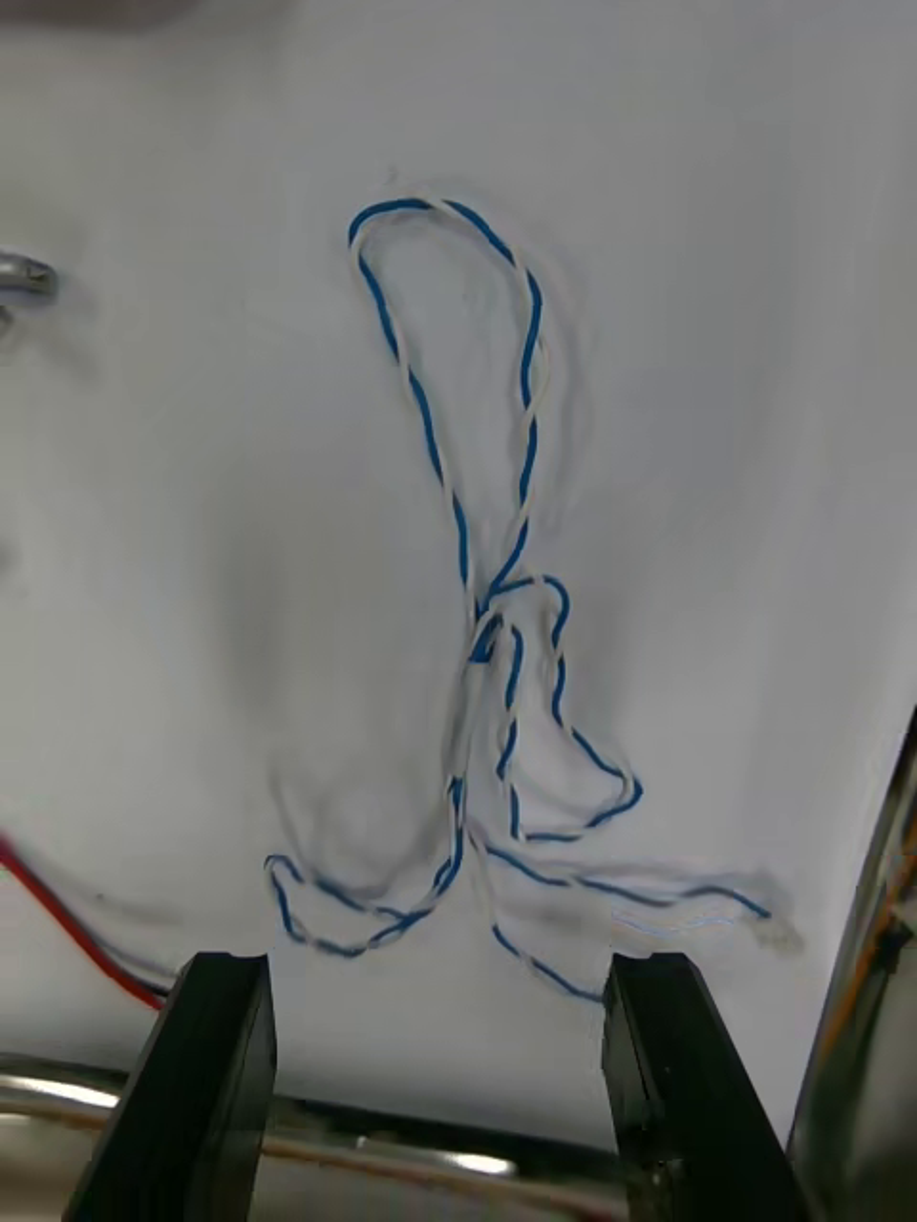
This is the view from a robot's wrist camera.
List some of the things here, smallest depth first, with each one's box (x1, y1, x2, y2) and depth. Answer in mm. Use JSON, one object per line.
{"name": "blue and white wire", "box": [266, 195, 770, 999], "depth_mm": 125}
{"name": "red wire", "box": [0, 836, 162, 1010], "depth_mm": 154}
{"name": "silver metal object", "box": [0, 1054, 630, 1222], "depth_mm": 161}

